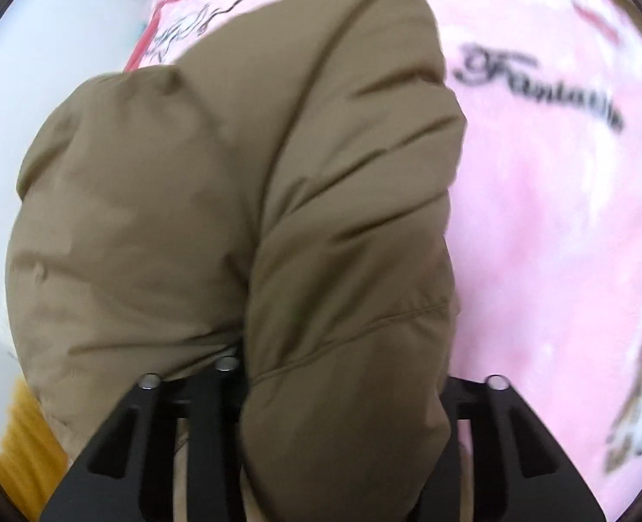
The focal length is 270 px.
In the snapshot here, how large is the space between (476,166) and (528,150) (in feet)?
0.13

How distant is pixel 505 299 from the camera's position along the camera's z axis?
0.382 feet

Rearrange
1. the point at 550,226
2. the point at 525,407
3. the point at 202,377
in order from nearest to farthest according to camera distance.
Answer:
the point at 525,407 → the point at 202,377 → the point at 550,226

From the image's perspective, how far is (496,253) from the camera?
0.396 feet

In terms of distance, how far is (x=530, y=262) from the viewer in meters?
0.11

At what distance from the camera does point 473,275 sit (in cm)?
12.6

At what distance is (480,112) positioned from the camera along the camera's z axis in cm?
12.5

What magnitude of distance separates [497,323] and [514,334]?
0.043ft

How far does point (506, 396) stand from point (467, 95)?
16.9 cm

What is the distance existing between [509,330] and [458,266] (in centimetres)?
4.8

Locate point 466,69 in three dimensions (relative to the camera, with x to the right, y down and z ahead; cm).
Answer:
(10.1, -13.2, 12.7)

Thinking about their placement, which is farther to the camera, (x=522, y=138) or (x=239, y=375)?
(x=522, y=138)

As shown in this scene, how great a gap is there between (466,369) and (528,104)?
171mm

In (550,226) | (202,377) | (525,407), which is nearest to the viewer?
(525,407)

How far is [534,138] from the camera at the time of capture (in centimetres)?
10.9

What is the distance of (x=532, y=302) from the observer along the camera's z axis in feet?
0.36

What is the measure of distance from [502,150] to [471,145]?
0.02 meters

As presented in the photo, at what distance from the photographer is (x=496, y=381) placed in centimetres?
6.8

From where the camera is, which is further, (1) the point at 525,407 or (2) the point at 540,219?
(2) the point at 540,219

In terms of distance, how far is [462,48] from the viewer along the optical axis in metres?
0.13

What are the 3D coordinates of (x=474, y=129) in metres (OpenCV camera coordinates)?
(0.093, -0.079, 0.127)

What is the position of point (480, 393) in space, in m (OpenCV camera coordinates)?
(0.052, 0.044, 0.068)
